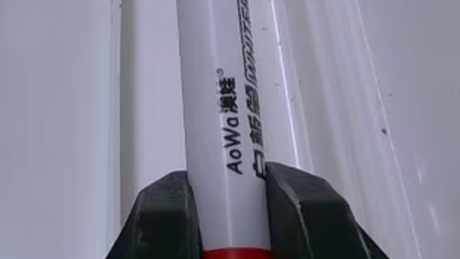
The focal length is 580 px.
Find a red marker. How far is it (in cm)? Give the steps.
Location: (215, 39)
Edge pixels: (185, 149), (262, 143)
Size in pixels = sqrt((262 - 185)^2 + (149 - 143)^2) = 77 px
Physical size ≈ 1.3 cm
Depth = focal length * physical size / size in pixels = 580 * 1.3 / 77 = 9.8 cm
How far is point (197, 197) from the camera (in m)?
0.090
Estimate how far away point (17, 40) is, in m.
0.154
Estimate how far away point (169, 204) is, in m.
0.081
